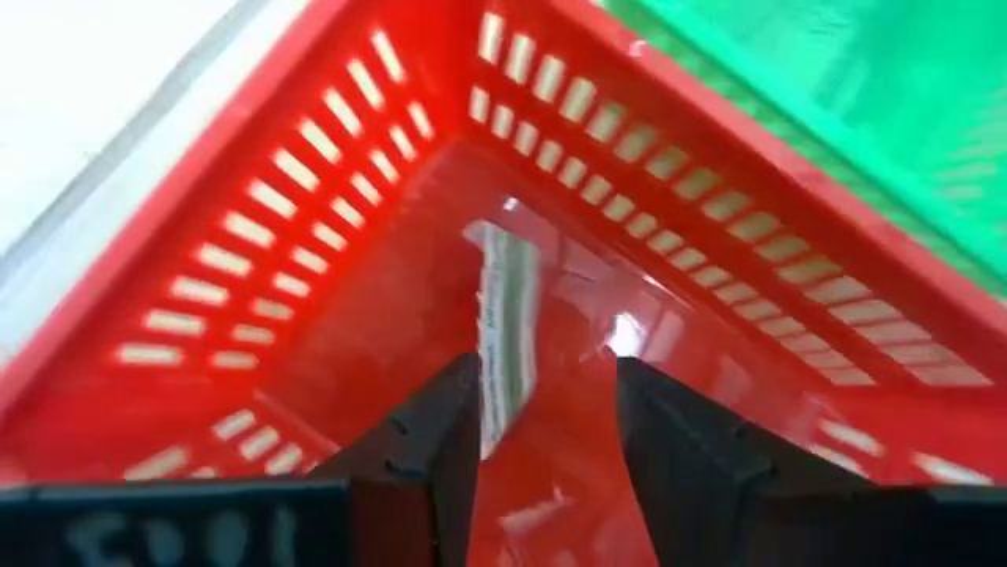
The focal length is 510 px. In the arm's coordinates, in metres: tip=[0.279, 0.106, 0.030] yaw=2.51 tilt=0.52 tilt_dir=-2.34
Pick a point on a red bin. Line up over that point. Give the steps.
Red bin: at (284, 237)
Going straight down, the gripper lands at: (538, 376)
Error right in the picture ≈ -0.058 m
Error up in the picture ≈ 0.030 m
Picture right, in the arm's axes = (cos(yaw), sin(yaw)) = (cos(2.51), sin(2.51)) = (-0.807, 0.590)
Picture up, in the arm's axes = (-sin(yaw), cos(yaw)) = (-0.590, -0.807)
Move = error right × picture right + error up × picture up = -0.058 × (-0.807, 0.590) + 0.030 × (-0.590, -0.807) = (0.029, -0.058) m
Goal = tip + move = (0.279, 0.106) + (0.029, -0.058) = (0.308, 0.048) m
Distance to move = √(0.029² + (-0.058)²) = 0.065 m
Lined up to begin with (within 0.02 m)? 0.065 ≥ 0.02, so no
